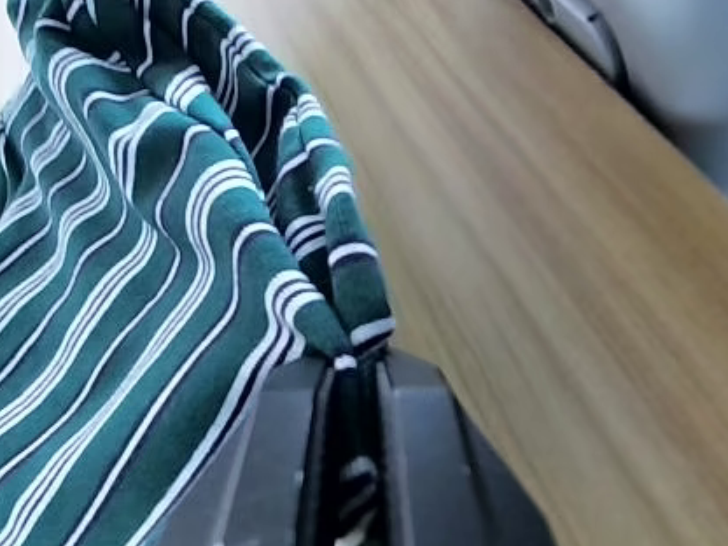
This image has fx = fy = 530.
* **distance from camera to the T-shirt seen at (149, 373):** 127 mm
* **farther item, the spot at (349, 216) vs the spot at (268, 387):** The spot at (349, 216)
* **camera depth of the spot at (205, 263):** 125 mm
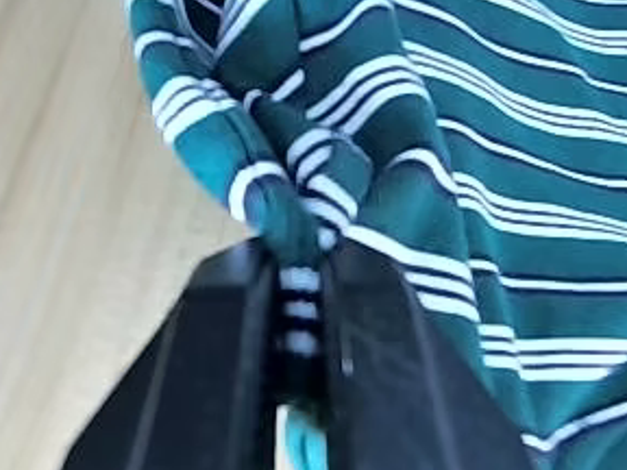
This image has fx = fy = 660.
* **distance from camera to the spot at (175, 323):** 72 mm
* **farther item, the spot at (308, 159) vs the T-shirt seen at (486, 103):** The T-shirt seen at (486, 103)
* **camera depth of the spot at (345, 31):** 142 mm
